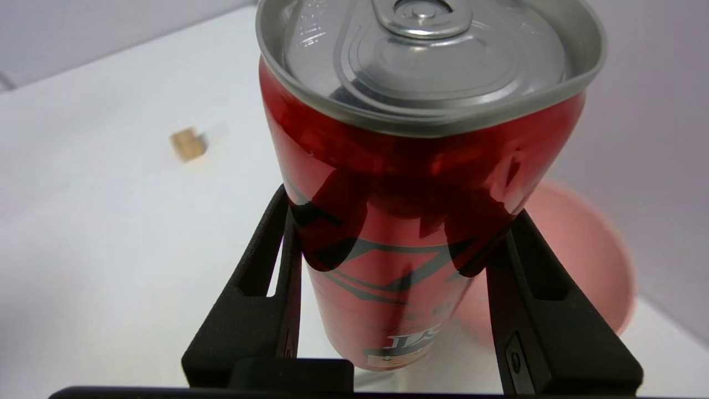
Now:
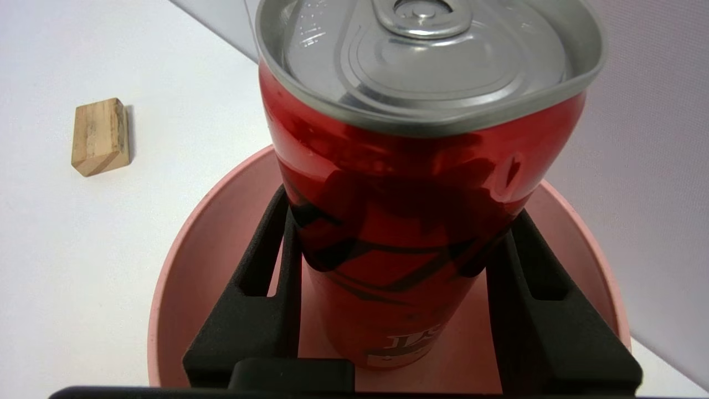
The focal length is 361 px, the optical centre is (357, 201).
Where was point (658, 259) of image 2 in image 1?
[655, 262]
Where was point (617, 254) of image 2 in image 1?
[633, 258]
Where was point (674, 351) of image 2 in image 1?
[663, 317]
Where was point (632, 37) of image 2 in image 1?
[643, 152]
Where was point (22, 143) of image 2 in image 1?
[252, 161]
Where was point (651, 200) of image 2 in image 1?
[651, 229]
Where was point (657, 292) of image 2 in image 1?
[654, 281]
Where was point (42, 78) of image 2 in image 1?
[250, 116]
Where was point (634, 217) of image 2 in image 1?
[643, 238]
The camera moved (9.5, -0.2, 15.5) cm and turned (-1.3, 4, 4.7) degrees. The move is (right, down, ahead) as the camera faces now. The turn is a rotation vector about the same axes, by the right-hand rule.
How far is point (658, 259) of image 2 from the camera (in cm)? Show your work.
In image 1: (655, 262)
Lens distortion: small
Without the rotation = (655, 262) rotated by (1.3, -4, -4.7) degrees = (618, 228)
Disparity in x = 618 − 658 = -40 px
Pixels from centre = 618 − 357 = 261 px
Depth = (focal length × move right − pixels from centre × move ahead) / disparity = (361 × 9.5 − 261 × 15.5) / (-40) = (3429.5 − 4045.5) / (-40) = -616 / (-40) = 15.4 cm
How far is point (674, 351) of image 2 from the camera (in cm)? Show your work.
In image 1: (663, 317)
Lens distortion: small
Without the rotation = (663, 317) rotated by (1.3, -4, -4.7) degrees = (628, 279)
Disparity in y = 279 − 351 = -72 px
Pixels from centre = 279 − 201 = 78 px
Depth = (focal length × move down − pixels from centre × move ahead) / disparity = (361 × (-0.2) − 78 × 15.5) / (-72) = (-72.2 − 1209) / (-72) = -1281.2 / (-72) = 17.8 cm
